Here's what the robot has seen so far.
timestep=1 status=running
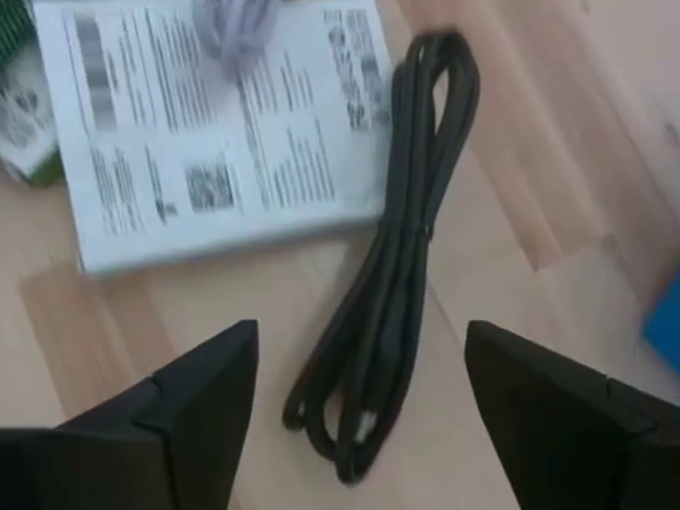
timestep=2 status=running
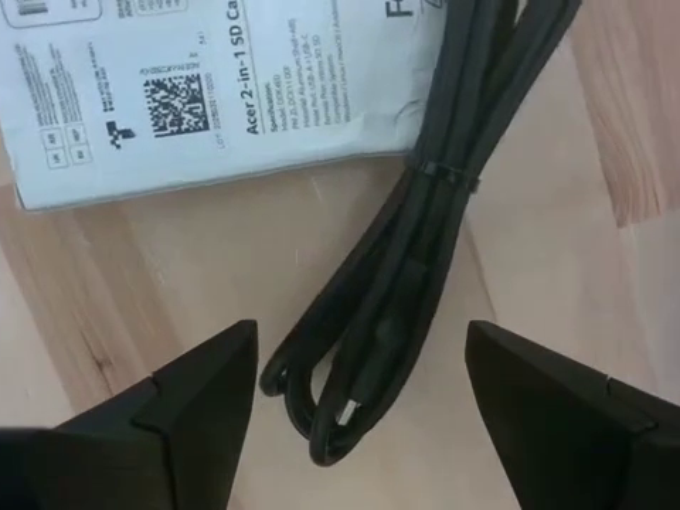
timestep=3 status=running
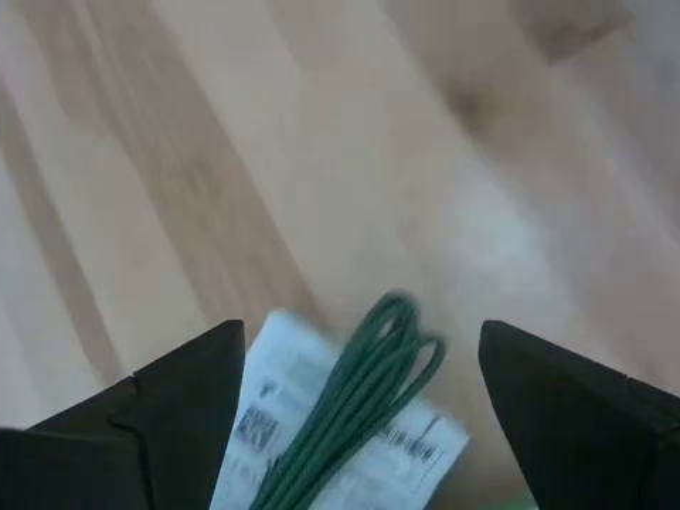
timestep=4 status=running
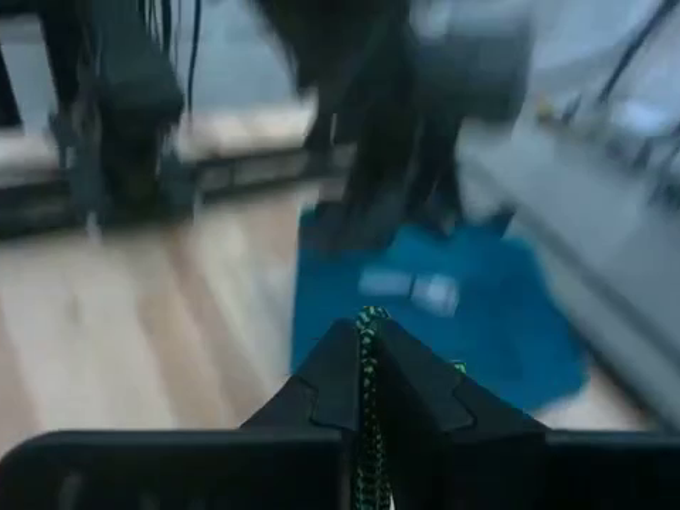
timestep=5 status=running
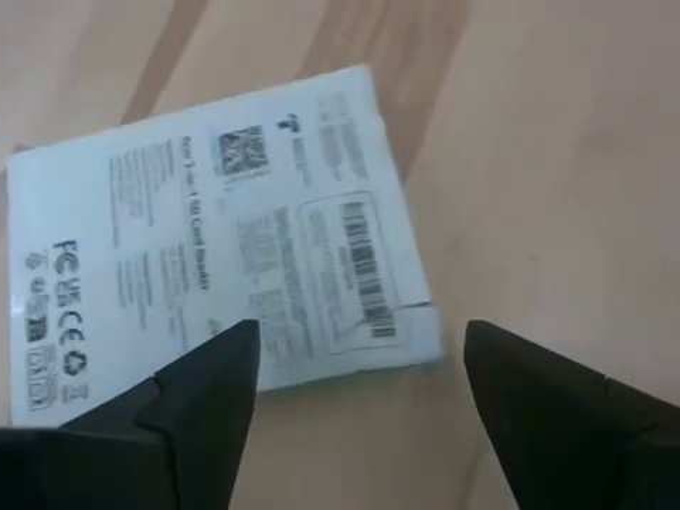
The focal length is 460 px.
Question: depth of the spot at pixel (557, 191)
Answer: roughly 13.4 cm

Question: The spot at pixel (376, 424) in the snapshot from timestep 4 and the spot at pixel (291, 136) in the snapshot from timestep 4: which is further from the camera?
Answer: the spot at pixel (291, 136) in the snapshot from timestep 4

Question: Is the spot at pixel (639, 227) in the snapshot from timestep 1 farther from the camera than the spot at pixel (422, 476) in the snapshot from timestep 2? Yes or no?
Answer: yes

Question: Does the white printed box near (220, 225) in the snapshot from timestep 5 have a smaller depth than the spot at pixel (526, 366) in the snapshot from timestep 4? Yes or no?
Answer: yes

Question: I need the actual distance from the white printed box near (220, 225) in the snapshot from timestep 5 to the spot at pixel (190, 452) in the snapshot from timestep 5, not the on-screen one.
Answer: roughly 6.9 cm

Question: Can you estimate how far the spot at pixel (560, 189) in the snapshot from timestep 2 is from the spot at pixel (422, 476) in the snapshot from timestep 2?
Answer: roughly 10.0 cm

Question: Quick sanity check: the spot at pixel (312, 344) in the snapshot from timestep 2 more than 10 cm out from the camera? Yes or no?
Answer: yes

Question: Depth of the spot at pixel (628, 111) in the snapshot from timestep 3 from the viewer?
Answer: roughly 18.5 cm

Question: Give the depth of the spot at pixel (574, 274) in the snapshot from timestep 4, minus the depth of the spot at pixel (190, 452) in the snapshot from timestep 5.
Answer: 184.7 cm

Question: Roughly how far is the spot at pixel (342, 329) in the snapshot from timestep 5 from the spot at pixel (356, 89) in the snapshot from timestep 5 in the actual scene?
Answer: roughly 6.7 cm

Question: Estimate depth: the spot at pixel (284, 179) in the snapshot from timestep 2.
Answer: roughly 13.3 cm

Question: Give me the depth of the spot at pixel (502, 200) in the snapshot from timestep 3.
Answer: roughly 18.7 cm

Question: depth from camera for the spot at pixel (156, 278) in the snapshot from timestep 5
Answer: roughly 12.1 cm

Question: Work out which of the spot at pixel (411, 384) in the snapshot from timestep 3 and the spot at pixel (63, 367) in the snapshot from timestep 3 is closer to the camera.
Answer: the spot at pixel (411, 384) in the snapshot from timestep 3

